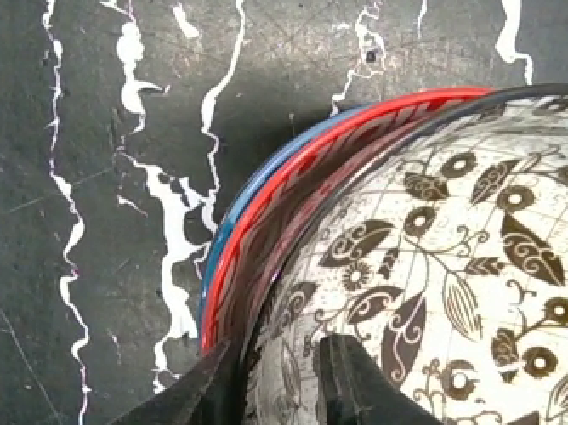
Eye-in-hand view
[request] how far left or right do the fingers have to go to be in line with the leaf-patterned bowl at x=534, y=260
[reply] right by 2.6 inches
[request] How much farther forward along the gripper's axis is the leaf-patterned bowl at x=534, y=260 than the fingertips?
[reply] around 1.3 inches
